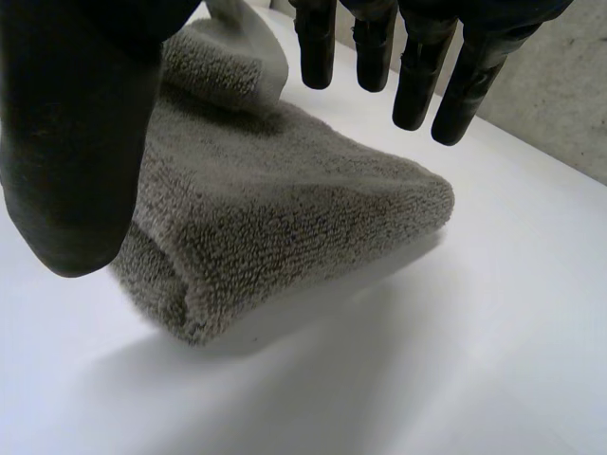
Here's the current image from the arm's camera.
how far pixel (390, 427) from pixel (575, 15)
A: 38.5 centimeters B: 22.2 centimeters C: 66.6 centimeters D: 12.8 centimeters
C
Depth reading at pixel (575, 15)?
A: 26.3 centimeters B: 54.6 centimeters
B
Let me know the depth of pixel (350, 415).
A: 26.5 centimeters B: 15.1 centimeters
B
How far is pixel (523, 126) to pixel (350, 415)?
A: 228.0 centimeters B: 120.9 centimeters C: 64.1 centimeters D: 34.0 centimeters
C
